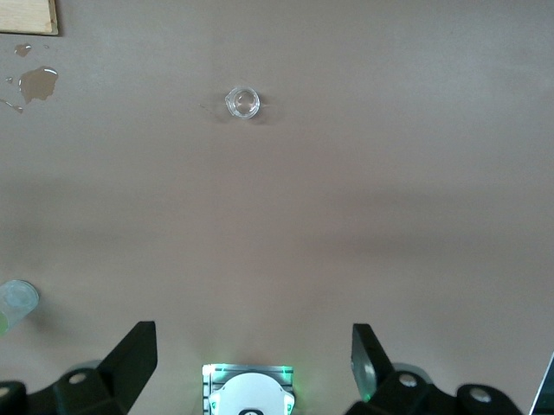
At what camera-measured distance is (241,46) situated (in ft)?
1.763

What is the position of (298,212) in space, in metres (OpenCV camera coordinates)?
(0.035, 0.005, 0.625)

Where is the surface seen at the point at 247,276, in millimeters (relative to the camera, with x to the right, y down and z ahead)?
(-63, 132, 662)

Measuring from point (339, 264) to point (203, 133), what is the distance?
13.97 inches

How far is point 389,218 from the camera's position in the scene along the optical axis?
0.633 metres

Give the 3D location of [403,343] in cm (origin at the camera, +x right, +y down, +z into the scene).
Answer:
(27.0, 29.2, 72.1)

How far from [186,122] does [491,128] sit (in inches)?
21.03

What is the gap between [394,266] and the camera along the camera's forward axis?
665 millimetres

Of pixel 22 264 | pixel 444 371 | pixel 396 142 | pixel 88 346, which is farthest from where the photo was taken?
pixel 444 371

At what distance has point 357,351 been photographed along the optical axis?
0.144 metres

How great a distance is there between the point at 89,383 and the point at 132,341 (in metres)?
0.027

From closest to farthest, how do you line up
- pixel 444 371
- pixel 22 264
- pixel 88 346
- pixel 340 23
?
pixel 340 23, pixel 22 264, pixel 88 346, pixel 444 371

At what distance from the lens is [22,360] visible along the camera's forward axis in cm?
70.9

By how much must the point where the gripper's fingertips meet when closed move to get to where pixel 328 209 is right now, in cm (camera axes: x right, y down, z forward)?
(10.3, -5.9, 46.1)

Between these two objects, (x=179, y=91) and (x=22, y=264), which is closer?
(x=179, y=91)

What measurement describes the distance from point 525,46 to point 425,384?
66.0 cm

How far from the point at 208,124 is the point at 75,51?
0.777 feet

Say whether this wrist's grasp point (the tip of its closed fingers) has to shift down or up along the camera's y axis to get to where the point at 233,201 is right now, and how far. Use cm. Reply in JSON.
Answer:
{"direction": "up", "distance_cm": 7.3}

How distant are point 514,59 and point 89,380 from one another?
27.88 inches

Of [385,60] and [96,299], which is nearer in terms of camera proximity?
[385,60]

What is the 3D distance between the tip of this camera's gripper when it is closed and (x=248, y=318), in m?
0.557

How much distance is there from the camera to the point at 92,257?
64.2 cm

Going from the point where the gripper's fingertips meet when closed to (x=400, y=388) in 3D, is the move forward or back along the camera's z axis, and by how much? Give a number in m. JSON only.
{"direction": "back", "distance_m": 0.063}

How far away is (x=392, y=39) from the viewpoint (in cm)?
54.1

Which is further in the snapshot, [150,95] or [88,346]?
[88,346]

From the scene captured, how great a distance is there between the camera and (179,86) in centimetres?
55.4

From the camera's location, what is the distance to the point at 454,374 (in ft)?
2.464
